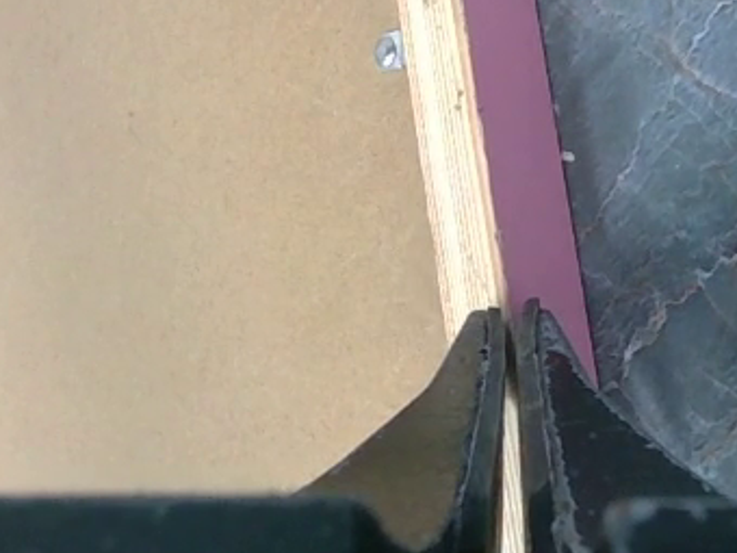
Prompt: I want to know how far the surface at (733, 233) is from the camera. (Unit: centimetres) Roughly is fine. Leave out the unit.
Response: 14

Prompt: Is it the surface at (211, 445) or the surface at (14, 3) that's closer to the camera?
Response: surface at (211, 445)

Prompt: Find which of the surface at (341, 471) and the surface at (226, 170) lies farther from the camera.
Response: surface at (226, 170)

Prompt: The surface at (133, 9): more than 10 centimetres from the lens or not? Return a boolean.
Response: True

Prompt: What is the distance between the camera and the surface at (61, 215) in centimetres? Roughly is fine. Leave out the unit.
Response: 31

